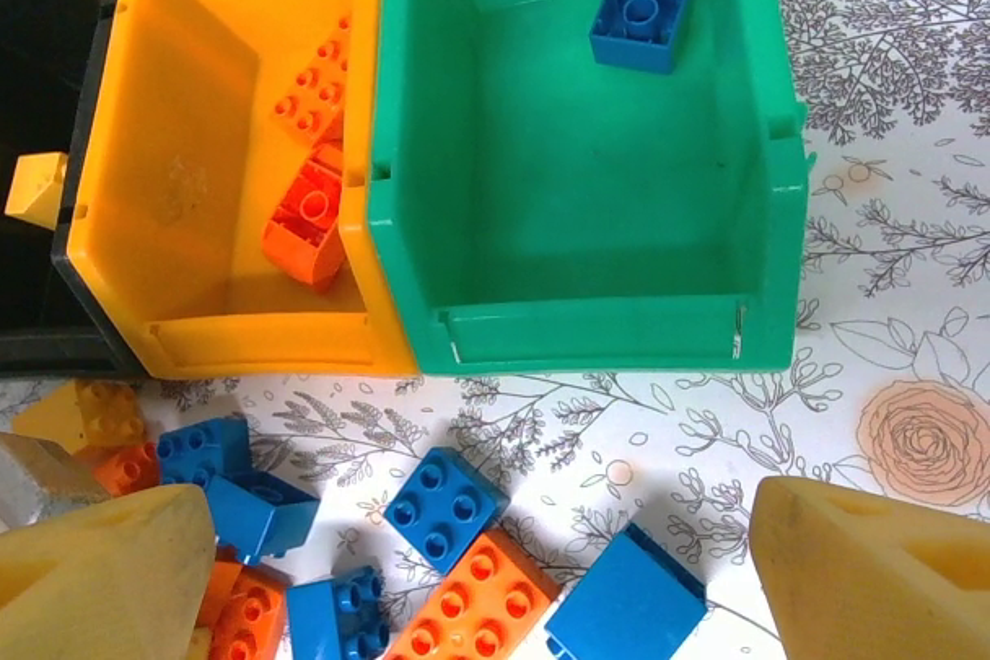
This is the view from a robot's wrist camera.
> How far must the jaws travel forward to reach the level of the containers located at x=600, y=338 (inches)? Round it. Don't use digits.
Four inches
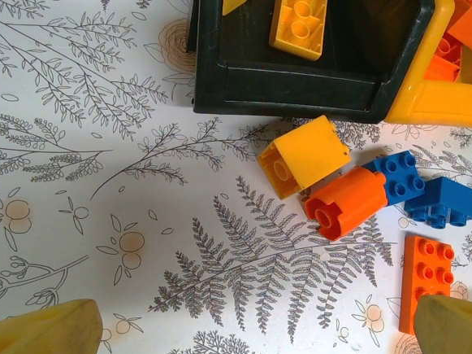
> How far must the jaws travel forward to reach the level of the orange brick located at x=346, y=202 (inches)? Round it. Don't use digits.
Four inches
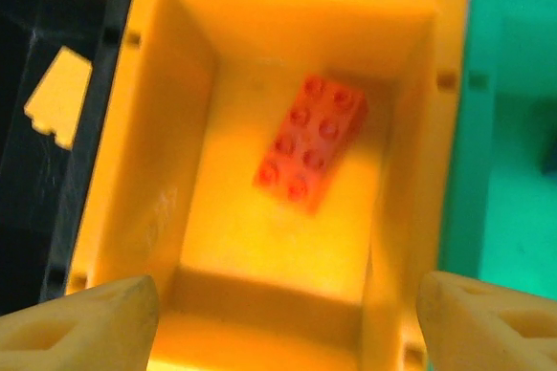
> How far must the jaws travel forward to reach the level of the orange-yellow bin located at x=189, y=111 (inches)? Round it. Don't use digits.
Four inches
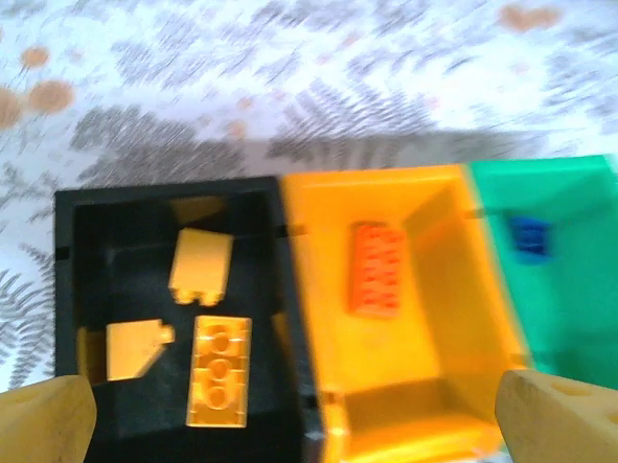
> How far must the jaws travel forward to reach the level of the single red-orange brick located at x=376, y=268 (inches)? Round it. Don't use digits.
Seven inches
